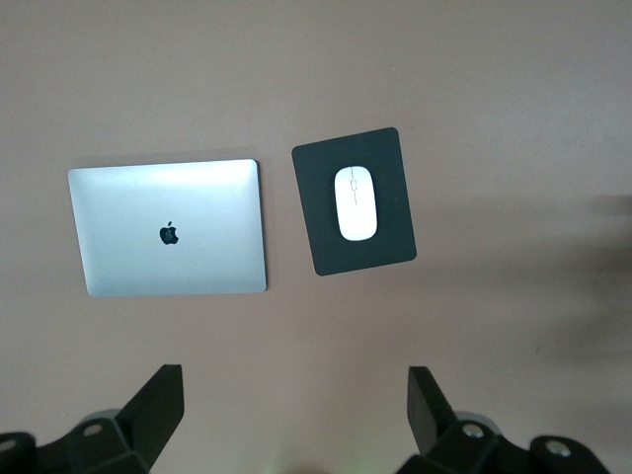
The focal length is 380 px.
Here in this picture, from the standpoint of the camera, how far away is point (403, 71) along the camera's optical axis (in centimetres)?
56.1

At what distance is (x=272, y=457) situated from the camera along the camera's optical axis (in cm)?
68.9

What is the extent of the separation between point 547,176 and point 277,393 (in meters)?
0.563

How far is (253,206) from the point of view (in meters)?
0.596

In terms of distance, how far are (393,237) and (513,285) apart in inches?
8.31

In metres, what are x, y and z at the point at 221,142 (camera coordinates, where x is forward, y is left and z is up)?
(0.591, 0.151, 0.152)

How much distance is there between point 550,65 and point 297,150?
1.274 feet

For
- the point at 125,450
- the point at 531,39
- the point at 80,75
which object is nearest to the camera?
the point at 125,450

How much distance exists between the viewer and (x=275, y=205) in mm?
606

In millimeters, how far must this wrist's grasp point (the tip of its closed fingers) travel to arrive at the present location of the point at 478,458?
87

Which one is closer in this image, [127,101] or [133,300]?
[127,101]

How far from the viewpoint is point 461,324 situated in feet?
2.061

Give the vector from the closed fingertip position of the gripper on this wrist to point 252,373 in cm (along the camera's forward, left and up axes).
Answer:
(49.6, 10.5, -16.7)

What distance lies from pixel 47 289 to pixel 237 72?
485mm

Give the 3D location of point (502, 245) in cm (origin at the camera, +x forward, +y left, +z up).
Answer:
(60.1, -28.9, -0.6)

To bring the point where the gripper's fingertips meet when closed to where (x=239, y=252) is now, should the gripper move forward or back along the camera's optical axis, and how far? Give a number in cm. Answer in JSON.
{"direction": "forward", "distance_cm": 44.7}

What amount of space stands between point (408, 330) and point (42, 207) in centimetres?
63.5

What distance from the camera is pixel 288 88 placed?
57.2cm

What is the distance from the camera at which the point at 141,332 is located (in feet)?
2.150

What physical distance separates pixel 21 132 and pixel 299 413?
0.650 metres

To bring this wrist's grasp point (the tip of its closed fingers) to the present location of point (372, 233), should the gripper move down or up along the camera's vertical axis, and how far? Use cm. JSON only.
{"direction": "up", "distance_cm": 7.4}

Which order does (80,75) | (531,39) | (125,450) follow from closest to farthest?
(125,450), (531,39), (80,75)

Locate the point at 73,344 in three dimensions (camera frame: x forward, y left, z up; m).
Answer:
(0.665, 0.431, -0.180)

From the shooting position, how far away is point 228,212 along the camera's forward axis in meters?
0.600

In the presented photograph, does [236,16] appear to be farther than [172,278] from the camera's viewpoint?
No

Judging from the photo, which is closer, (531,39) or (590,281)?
(531,39)

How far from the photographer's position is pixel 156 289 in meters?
0.633
